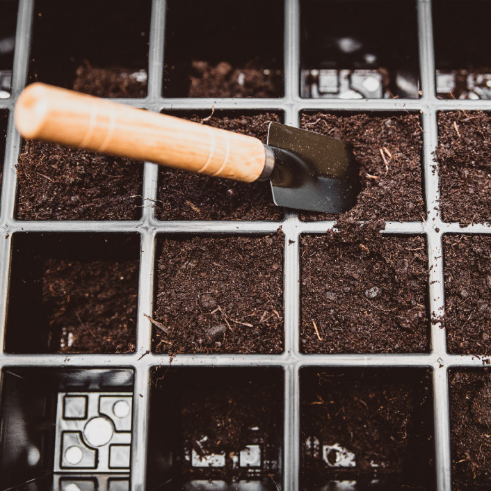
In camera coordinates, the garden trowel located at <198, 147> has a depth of 0.206 m.
